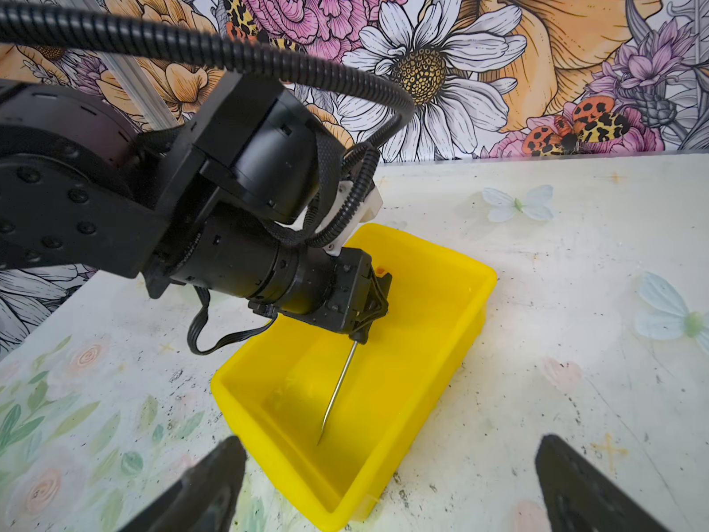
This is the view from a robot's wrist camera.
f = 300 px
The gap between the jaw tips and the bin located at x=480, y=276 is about 8.6 inches.
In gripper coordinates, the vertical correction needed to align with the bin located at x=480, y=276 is 1.6 inches down.
